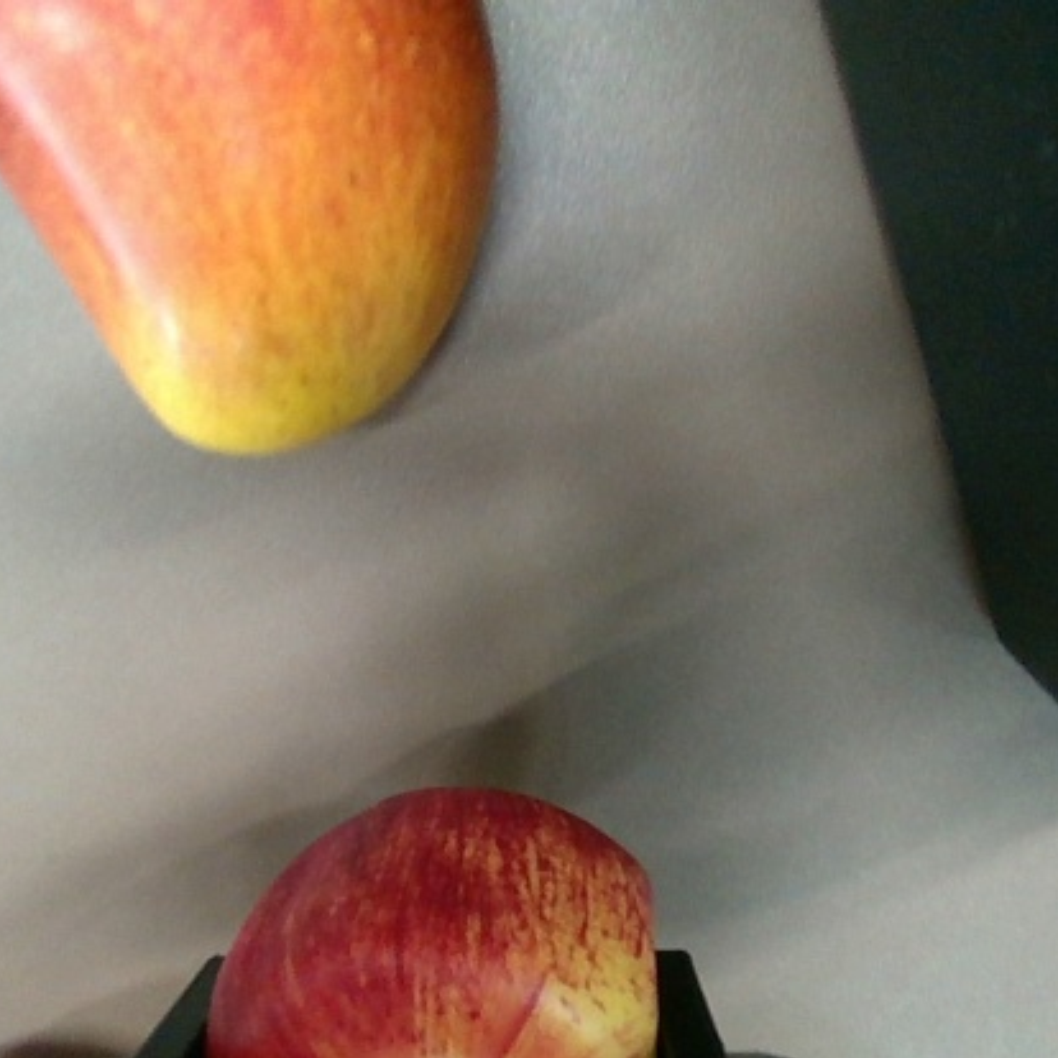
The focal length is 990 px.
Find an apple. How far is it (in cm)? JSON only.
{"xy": [433, 1015], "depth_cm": 12.0}
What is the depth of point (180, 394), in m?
0.121
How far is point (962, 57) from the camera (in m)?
0.110
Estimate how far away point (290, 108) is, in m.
0.099
